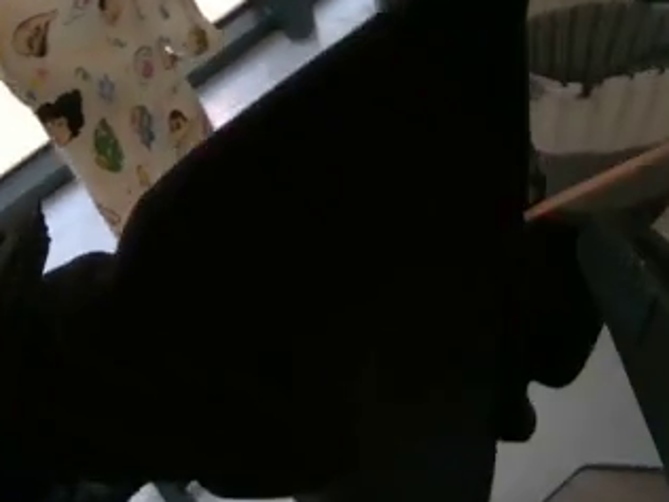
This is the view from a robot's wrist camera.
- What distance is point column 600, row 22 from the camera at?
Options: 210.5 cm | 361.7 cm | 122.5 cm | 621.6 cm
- 122.5 cm
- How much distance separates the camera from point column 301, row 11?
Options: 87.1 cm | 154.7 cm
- 154.7 cm
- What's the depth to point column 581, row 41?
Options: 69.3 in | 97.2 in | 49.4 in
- 49.4 in
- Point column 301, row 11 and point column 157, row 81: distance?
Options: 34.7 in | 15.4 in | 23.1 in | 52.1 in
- 34.7 in
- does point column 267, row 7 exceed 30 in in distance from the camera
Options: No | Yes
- Yes
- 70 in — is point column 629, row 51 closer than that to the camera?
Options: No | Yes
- Yes
